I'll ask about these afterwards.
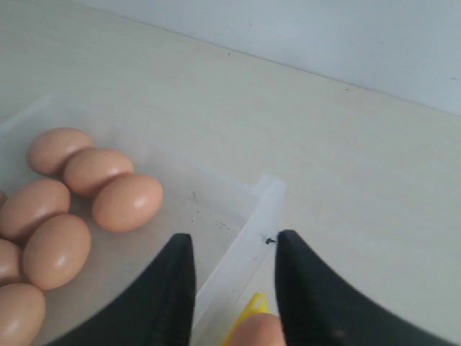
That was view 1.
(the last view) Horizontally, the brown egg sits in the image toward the left.
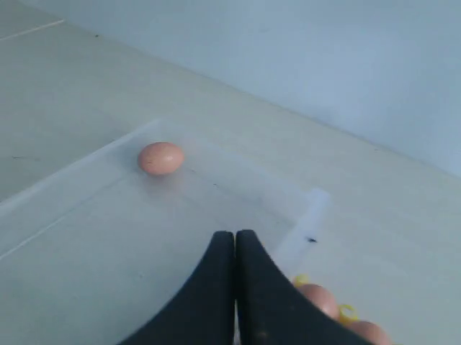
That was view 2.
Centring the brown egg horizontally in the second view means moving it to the right.
